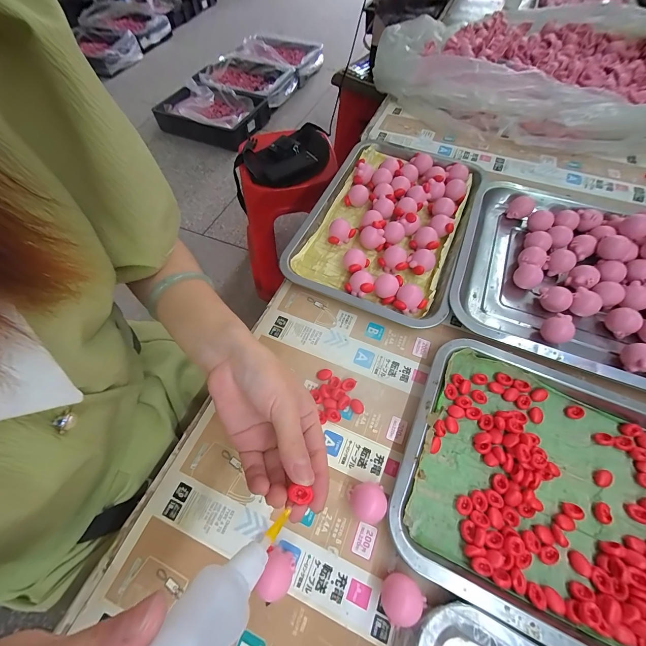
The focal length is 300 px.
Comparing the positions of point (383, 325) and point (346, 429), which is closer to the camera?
point (346, 429)

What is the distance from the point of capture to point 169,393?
0.339 metres

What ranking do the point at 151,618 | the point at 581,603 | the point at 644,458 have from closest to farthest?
the point at 151,618, the point at 581,603, the point at 644,458

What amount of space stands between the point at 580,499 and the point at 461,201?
375mm

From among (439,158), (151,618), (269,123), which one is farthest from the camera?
(269,123)

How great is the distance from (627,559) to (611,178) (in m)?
0.491

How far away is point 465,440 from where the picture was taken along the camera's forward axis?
0.926ft

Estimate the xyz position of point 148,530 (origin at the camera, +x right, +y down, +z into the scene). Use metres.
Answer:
(-0.147, 0.174, 0.248)

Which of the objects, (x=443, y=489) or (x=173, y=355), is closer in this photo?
(x=443, y=489)

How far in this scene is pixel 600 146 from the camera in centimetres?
45.4

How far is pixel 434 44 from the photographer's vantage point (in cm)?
58.3

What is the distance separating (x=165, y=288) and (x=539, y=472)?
369 mm

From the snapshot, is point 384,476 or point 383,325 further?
point 383,325

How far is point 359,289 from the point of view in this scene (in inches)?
13.66

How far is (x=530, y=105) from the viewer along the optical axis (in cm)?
44.8

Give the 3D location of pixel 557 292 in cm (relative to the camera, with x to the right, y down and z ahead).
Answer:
(26.6, -3.4, 33.5)

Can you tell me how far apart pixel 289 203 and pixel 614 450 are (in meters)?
0.870

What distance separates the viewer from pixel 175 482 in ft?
0.877

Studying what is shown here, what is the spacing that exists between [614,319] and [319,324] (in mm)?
332

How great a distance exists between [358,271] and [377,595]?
0.302m

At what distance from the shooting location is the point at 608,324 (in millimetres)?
335

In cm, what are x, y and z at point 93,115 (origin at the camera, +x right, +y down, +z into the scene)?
(-12.0, -10.8, 15.4)

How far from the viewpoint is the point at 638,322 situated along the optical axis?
0.321 m
